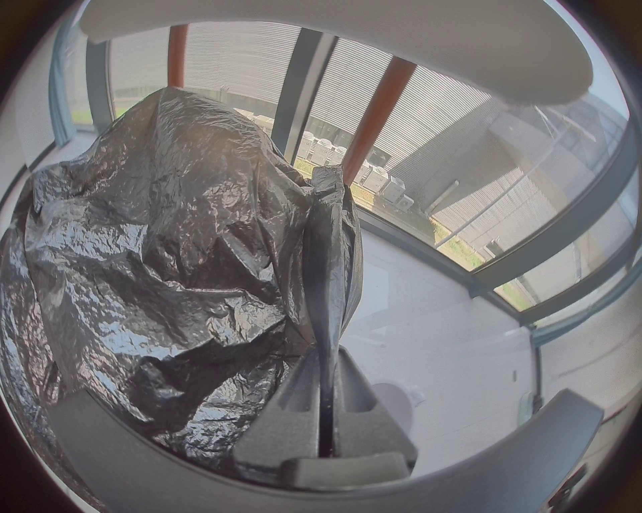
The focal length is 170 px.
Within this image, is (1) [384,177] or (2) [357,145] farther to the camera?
(1) [384,177]

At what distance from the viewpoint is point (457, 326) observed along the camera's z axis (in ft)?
2.927

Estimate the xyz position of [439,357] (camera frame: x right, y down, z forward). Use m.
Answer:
(0.614, 0.520, 0.720)

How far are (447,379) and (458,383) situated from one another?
124 millimetres

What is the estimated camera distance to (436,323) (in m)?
0.829

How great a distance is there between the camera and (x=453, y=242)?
35.18 inches

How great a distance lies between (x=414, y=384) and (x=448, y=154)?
988mm

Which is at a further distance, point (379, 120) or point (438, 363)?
point (438, 363)

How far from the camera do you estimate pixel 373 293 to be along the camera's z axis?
758 millimetres

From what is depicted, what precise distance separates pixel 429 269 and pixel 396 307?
18.29 inches

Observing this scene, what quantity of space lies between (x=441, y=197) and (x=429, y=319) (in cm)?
63.4

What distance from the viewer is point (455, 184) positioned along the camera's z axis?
0.640 metres

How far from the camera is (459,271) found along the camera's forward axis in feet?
3.270

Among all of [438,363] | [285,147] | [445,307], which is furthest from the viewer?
[445,307]

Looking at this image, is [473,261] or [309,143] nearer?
[309,143]

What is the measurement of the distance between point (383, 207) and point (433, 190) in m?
0.261

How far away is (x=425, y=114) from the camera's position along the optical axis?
18.23 inches

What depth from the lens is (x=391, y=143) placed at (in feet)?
1.930

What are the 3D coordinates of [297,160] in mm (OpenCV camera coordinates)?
(-110, -445, 730)

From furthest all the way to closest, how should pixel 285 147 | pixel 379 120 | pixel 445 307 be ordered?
pixel 445 307
pixel 285 147
pixel 379 120

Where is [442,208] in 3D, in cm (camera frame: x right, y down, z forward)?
(61.7, -24.8, 75.8)

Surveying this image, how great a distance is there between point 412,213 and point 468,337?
928 mm

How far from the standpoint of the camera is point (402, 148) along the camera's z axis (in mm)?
593
